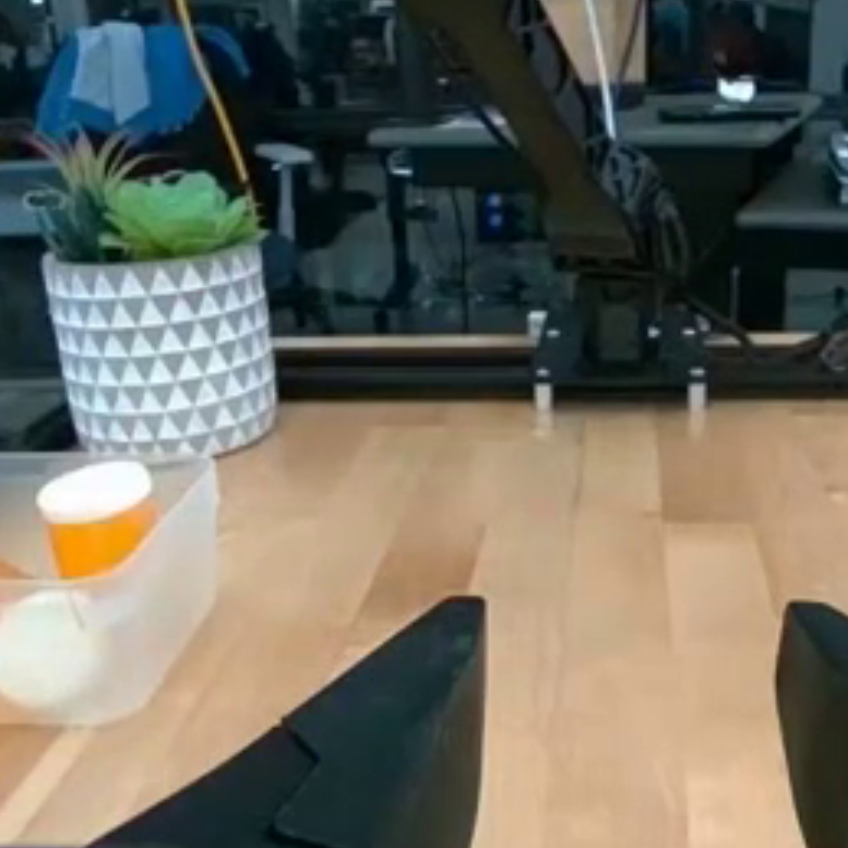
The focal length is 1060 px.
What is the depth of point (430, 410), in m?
0.741
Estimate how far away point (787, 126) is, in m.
1.337
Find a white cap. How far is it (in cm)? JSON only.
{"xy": [106, 489], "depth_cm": 45.2}
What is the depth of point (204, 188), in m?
0.653
